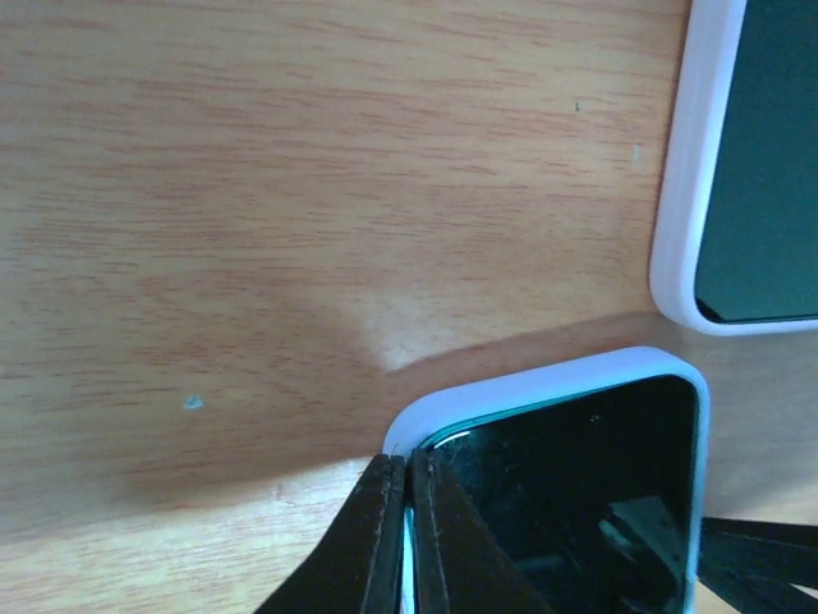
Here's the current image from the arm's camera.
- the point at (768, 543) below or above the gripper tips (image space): Below.
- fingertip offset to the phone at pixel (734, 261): 6.8cm to the right, 3.4cm up, 2.8cm forward.
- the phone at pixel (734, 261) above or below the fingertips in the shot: Above.
